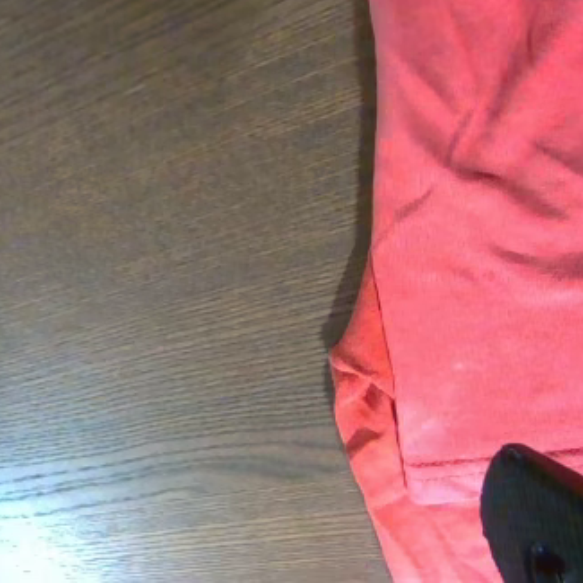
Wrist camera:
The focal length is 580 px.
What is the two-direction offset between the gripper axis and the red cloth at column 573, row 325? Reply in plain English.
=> It's 118 mm right and 28 mm down.
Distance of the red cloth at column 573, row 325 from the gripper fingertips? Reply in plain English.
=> Around 153 mm, I'd say.
